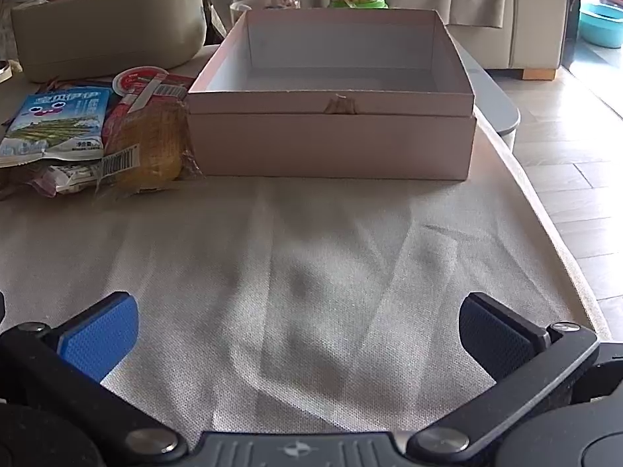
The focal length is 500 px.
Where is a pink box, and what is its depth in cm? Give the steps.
Position in the image: (369, 94)
Edge pixels: (191, 90), (473, 95)
Span in the image = √((473 − 191)² + (95 − 90)²) = 282 px
Actual span ≈ 19.3 cm
Distance = focal length × actual span ÷ span in the image = 500 × 19.3 ÷ 282 = 34.2 cm
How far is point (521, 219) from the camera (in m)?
0.299
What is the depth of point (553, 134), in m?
1.445
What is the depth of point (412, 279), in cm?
26.7
